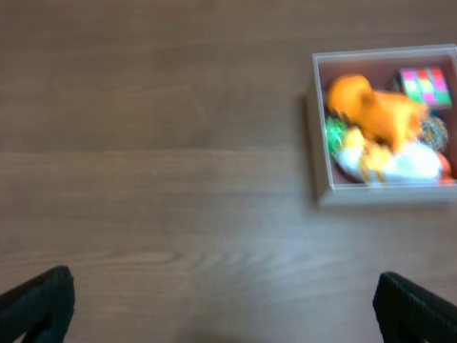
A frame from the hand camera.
Question: How much farther forward along the gripper's axis is the orange toy at (x=387, y=114) than the fingertips?
Answer: 32.2 centimetres

Question: can u tell if the orange toy at (x=387, y=114) is left or right of gripper
Answer: right

